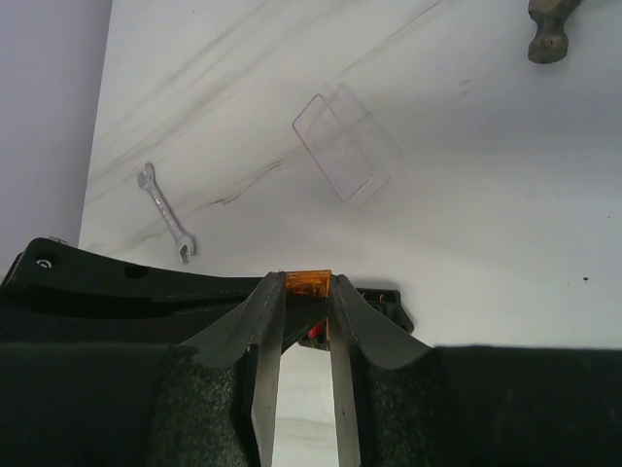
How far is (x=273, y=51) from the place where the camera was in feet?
1.242

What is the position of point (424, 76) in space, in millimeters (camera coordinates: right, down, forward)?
(81, -117, 278)

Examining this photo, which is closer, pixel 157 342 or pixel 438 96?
pixel 157 342

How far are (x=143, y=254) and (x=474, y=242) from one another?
44.3 cm

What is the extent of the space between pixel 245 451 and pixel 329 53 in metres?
0.332

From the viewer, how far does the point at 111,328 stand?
14.3 cm

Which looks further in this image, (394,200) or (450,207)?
(394,200)

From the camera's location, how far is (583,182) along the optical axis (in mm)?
216

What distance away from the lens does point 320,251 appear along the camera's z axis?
33.2cm

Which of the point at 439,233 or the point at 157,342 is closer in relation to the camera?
the point at 157,342

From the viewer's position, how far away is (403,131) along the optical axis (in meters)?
0.287

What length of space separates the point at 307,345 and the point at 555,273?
190 millimetres

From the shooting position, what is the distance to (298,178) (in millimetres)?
351

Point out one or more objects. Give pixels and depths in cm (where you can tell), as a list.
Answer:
- small orange fuse (307,282): 14.8 cm
- clear plastic lid (342,146)
- small wrench (167,212): 48.7 cm

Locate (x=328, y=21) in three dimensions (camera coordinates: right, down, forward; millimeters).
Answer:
(13, -190, 337)

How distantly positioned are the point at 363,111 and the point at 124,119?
43.8cm

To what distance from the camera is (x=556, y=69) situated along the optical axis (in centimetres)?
22.6

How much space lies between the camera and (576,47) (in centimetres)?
22.0
